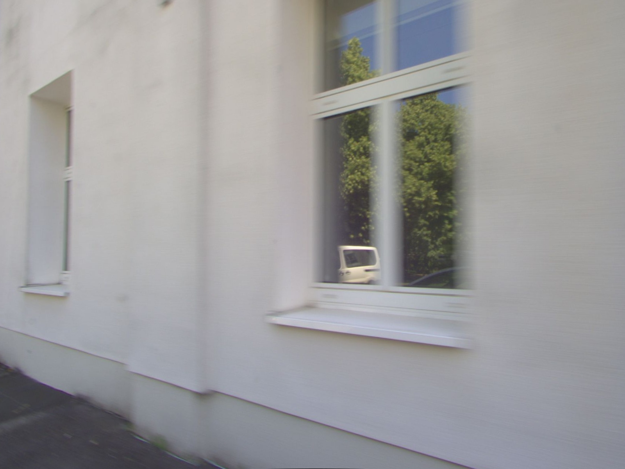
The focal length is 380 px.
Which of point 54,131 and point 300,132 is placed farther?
point 54,131

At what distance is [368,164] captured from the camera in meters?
7.45

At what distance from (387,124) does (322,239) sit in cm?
84

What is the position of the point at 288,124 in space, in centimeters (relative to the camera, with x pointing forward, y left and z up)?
(252, 15, 69)

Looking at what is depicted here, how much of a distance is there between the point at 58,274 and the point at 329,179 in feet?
13.1

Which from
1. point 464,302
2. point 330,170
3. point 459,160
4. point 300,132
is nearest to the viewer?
point 300,132

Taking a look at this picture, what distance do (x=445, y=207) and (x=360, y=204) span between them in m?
1.53

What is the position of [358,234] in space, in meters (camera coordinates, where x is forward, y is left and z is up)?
(7.10, -0.86, -0.01)

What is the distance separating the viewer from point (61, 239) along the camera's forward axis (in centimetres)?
496

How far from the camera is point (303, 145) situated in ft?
8.73

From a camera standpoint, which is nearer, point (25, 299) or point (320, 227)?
point (320, 227)

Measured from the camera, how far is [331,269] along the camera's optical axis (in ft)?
9.88

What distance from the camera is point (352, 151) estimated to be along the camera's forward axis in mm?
6455

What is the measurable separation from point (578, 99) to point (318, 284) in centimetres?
174

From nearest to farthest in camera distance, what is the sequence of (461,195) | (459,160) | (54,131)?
1. (54,131)
2. (461,195)
3. (459,160)

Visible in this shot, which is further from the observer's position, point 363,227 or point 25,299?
point 363,227

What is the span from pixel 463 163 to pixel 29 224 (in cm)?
652

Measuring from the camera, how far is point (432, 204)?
21.6 feet

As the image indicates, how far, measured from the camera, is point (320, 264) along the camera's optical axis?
8.77 ft

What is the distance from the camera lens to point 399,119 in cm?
240

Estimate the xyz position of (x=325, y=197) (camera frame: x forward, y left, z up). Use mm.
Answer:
(2787, -103, 256)

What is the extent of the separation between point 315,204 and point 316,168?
0.85ft

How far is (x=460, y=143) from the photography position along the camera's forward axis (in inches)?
235
